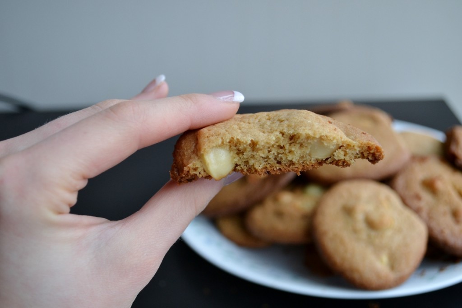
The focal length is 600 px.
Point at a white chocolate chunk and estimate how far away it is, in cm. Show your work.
Pixel: (217, 162)
Edge pixels: (203, 153), (230, 171)
Size in pixels = sqrt((230 - 203)**2 + (171 - 153)**2) = 32 px
Real size ~ 1.1 cm
Depth = focal length * real size / size in pixels = 600 * 1.1 / 32 = 20.6 cm
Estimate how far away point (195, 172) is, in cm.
20.2
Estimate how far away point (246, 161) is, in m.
0.209
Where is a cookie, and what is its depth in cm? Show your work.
Pixel: (270, 147)
Edge pixels: (173, 154), (373, 139)
Size in pixels = sqrt((373 - 173)**2 + (154 - 139)**2) = 201 px
Real size ~ 6.9 cm
Depth = focal length * real size / size in pixels = 600 * 6.9 / 201 = 20.6 cm
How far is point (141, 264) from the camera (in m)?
0.188
